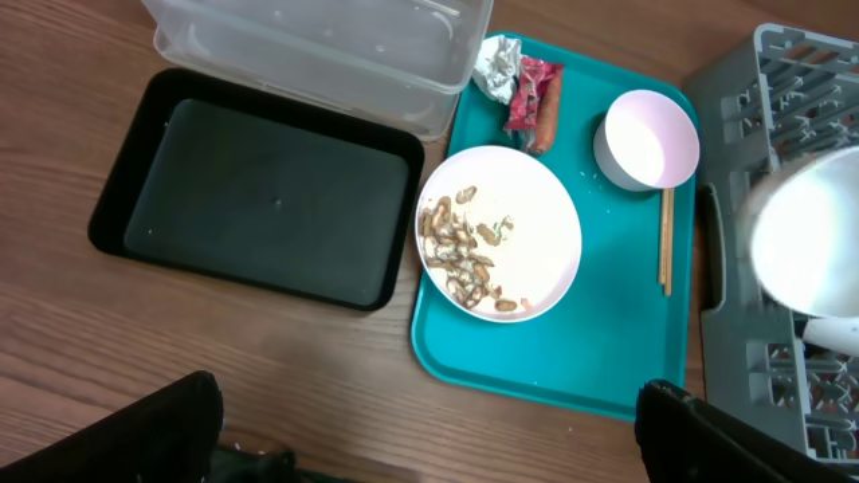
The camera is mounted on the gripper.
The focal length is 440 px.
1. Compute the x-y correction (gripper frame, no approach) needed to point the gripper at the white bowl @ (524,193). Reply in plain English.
Go 10.1 cm right and 8.9 cm down.
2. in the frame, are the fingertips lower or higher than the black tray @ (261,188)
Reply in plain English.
In the frame, the fingertips appear lower than the black tray @ (261,188).
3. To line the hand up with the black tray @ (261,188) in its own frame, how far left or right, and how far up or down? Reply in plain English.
You'd move 17.2 cm left and 7.2 cm down.
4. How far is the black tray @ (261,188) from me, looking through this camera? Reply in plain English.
Approximately 44.2 cm.
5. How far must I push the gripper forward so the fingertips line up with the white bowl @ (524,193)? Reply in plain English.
About 38.1 cm along the axis.
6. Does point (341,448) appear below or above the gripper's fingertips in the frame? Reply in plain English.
In the frame, point (341,448) is below the gripper's fingertips.
